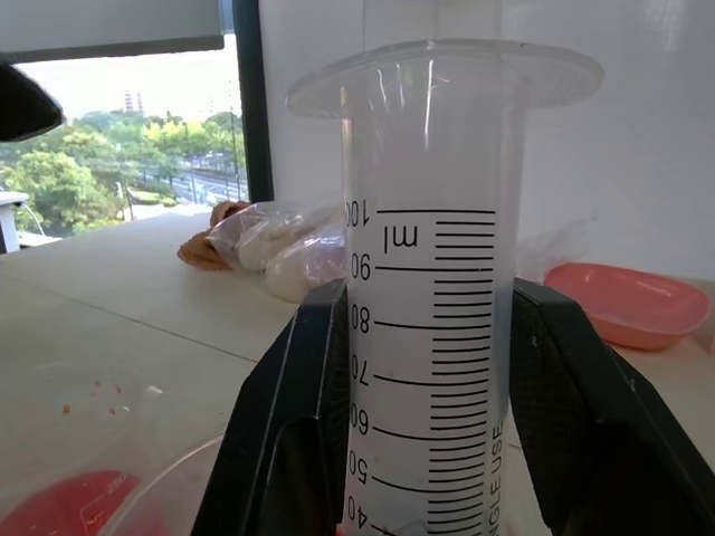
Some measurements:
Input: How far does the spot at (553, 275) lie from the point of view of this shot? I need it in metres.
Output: About 0.457 m.
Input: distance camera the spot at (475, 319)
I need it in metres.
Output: About 0.078 m.
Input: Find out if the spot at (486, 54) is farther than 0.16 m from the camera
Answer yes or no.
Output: No.
